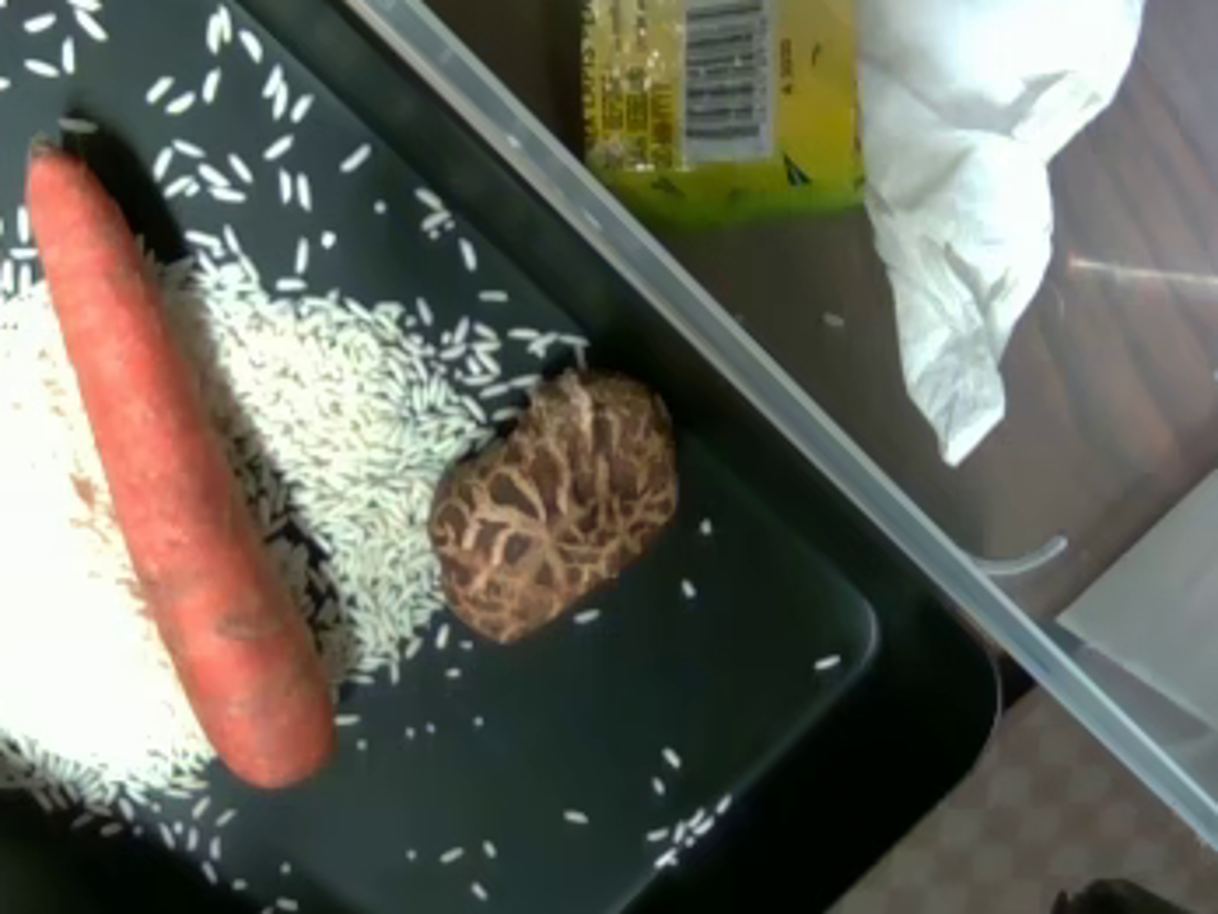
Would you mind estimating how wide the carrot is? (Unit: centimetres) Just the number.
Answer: 2.4
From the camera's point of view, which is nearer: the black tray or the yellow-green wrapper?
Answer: yellow-green wrapper
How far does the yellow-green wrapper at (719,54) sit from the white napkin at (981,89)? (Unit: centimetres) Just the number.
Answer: 5.8
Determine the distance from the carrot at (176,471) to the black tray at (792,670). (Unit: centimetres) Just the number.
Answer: 16.1
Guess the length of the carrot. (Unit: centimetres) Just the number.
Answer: 13.2
